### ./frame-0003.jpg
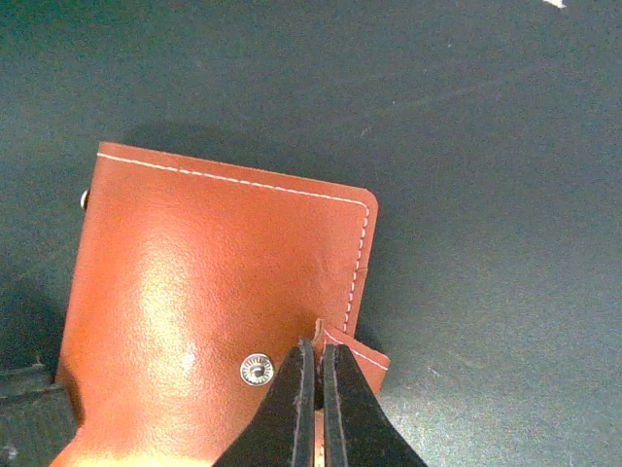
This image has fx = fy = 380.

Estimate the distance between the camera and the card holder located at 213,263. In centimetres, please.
9.8
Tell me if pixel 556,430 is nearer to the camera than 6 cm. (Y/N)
N
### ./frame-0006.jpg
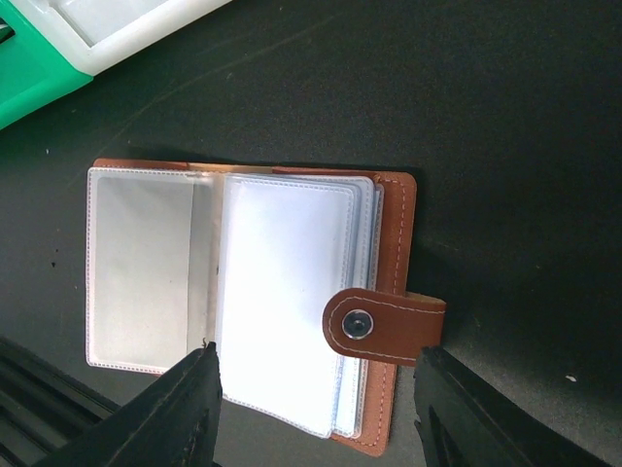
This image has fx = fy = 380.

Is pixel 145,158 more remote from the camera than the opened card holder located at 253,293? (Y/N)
Y
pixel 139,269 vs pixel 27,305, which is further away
pixel 27,305
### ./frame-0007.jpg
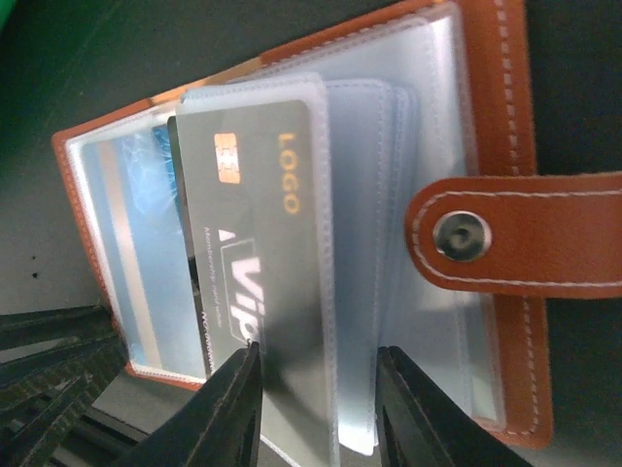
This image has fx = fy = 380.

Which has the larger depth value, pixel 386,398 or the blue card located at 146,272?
blue card located at 146,272
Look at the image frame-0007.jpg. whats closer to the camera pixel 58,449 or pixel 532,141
pixel 532,141
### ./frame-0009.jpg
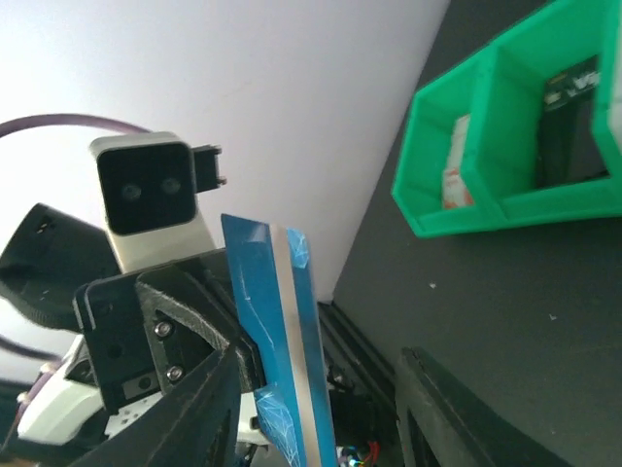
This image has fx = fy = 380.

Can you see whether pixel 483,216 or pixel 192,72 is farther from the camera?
pixel 192,72
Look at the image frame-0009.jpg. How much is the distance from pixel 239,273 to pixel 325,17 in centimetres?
66.7
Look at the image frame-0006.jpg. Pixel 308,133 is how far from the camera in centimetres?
15.1
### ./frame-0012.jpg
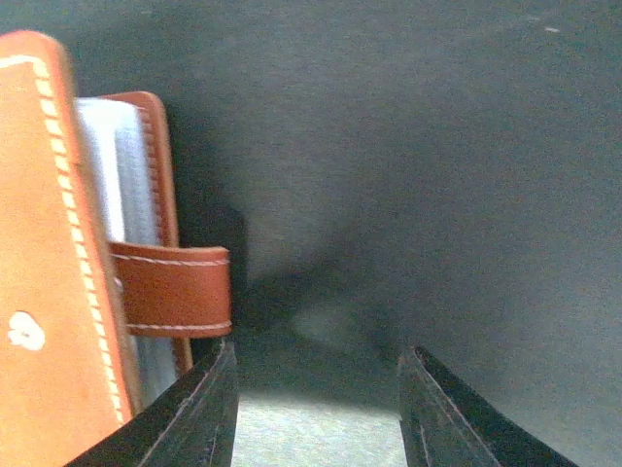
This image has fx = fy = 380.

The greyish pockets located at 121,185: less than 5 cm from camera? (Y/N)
N
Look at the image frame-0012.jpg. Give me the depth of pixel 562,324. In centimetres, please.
9.5
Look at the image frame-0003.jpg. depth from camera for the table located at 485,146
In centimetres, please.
11.3
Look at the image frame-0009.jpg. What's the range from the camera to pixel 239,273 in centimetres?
12.3
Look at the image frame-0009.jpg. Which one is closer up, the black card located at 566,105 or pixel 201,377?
pixel 201,377
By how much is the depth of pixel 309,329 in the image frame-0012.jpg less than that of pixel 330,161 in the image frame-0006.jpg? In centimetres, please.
4.3
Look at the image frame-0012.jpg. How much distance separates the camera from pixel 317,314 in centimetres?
10.3
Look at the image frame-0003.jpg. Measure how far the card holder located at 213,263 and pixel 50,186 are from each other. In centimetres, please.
5.8
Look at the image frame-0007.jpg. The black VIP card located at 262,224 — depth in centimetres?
8.4
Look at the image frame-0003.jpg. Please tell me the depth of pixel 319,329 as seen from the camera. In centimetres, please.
10.1
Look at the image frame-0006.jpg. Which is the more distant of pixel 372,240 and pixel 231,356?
pixel 231,356
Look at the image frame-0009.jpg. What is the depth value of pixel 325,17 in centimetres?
66.1
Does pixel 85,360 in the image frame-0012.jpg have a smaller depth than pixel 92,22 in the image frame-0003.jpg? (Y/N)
Y
